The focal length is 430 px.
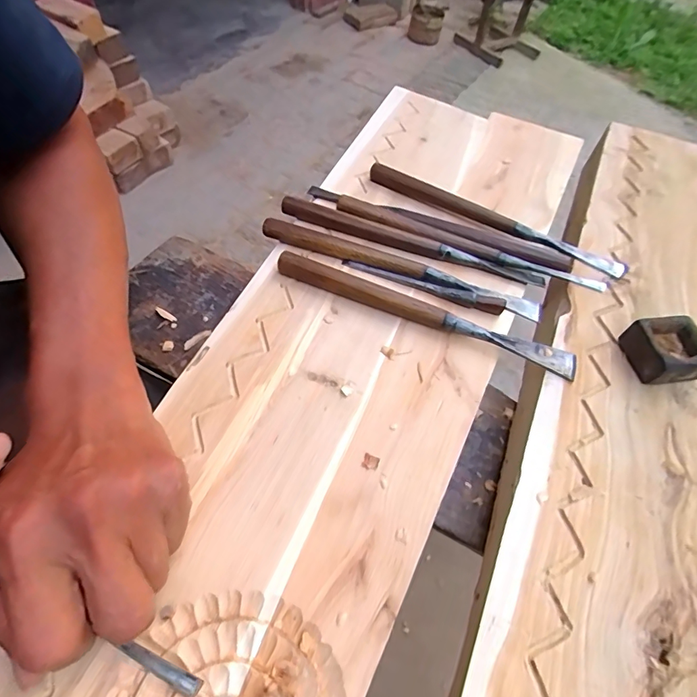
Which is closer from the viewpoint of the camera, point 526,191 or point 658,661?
point 658,661

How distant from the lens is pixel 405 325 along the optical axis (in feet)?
1.172

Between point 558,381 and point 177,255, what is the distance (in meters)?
0.394

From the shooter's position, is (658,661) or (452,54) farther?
(452,54)

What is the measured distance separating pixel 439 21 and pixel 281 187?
4.214 ft

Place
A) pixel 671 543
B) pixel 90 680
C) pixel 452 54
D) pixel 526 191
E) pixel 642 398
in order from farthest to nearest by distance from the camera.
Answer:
pixel 452 54, pixel 526 191, pixel 642 398, pixel 671 543, pixel 90 680

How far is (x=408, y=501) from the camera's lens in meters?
0.275

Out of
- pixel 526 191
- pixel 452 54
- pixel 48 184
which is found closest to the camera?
pixel 48 184

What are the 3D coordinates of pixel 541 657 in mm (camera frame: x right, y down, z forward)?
(103, 165, 229)

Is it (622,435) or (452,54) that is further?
(452,54)

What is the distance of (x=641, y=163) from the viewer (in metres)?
0.508

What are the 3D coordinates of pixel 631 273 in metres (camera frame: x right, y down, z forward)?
(0.262, -0.070, 0.398)

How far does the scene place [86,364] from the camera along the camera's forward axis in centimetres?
26.2

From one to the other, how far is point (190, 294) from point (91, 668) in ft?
1.028

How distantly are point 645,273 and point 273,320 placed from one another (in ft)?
1.133

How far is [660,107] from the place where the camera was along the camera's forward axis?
194.3 cm

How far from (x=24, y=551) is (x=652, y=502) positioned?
0.346m

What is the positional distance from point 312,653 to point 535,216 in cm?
44.7

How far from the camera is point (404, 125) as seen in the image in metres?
0.531

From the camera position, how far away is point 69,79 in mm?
293

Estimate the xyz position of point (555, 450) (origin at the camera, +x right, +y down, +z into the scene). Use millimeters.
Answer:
(143, 70, 296)

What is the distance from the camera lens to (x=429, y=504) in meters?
0.274

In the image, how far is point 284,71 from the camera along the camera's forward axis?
1.858 metres
